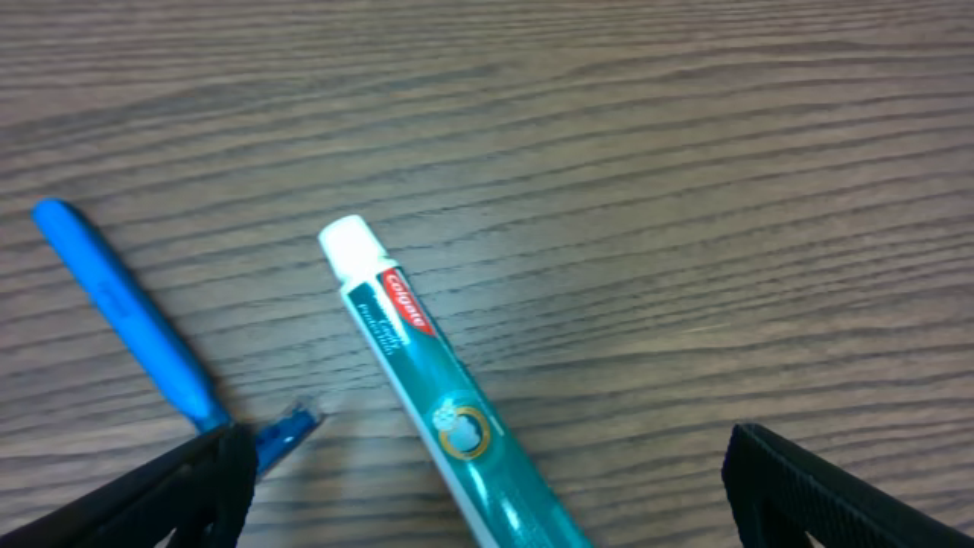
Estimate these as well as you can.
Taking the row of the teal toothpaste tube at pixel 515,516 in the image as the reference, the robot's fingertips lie above it.
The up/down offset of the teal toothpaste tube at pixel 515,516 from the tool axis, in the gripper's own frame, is 5.2cm down.
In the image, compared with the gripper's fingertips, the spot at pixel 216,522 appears lower.
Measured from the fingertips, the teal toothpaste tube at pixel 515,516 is 6.0cm away.
